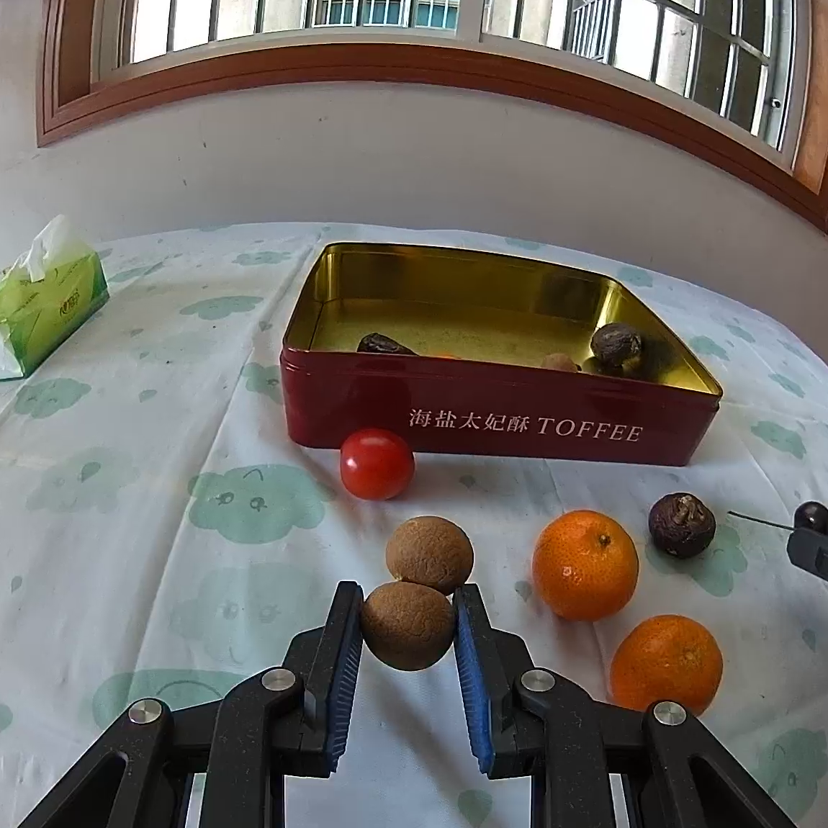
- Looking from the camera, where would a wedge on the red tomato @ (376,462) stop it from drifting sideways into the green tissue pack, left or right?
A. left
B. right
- A. left
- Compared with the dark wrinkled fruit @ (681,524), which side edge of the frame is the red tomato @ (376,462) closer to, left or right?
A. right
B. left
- B. left
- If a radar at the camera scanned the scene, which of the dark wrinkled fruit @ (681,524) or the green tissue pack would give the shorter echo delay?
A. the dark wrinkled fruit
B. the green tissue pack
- A. the dark wrinkled fruit
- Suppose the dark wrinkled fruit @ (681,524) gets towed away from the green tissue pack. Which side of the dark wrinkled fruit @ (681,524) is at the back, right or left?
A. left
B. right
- A. left
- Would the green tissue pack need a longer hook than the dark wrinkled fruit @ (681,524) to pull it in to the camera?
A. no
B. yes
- B. yes
